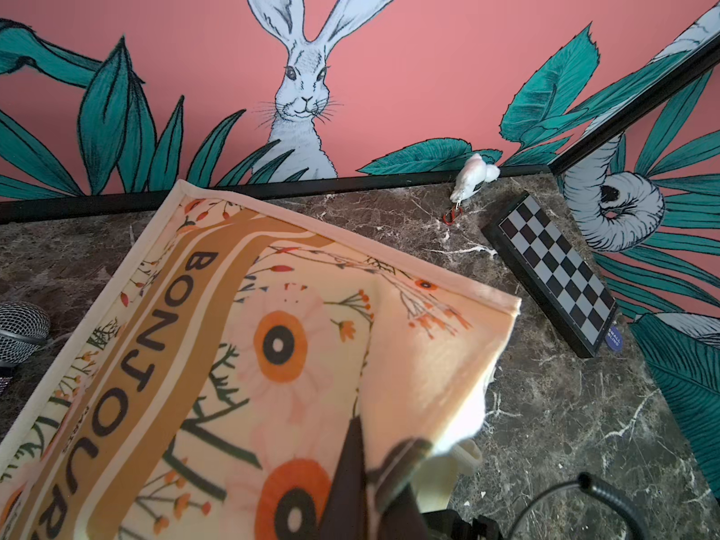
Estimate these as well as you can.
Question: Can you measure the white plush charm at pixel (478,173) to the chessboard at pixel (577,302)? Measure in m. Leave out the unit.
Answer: 0.291

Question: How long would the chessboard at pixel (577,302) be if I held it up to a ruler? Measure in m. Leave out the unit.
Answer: 0.283

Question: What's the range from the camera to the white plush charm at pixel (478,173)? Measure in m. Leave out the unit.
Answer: 0.531

